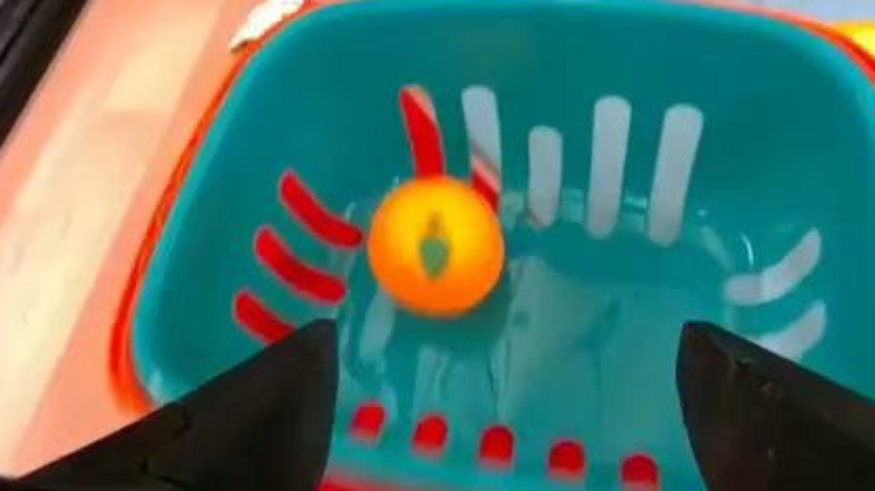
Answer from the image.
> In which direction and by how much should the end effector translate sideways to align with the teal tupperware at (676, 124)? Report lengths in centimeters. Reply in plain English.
Compared with the fingertips, the teal tupperware at (676, 124) sits off to the side by 7.9 centimeters to the right.
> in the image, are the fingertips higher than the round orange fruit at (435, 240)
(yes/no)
No.
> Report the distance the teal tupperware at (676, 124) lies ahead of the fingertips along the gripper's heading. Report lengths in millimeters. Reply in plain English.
Only counting the approach direction, the teal tupperware at (676, 124) is forward of the fingertip plane by 158 millimeters.
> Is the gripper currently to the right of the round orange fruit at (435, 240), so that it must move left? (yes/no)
Yes.
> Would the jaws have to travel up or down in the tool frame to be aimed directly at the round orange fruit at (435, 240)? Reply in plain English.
In gripper coordinates, the vertical direction toward the round orange fruit at (435, 240) is down.
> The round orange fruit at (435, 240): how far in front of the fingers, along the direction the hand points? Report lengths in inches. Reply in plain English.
Projected onto the approach axis, the distance from the fingertips to the round orange fruit at (435, 240) comes to 5.5 inches.
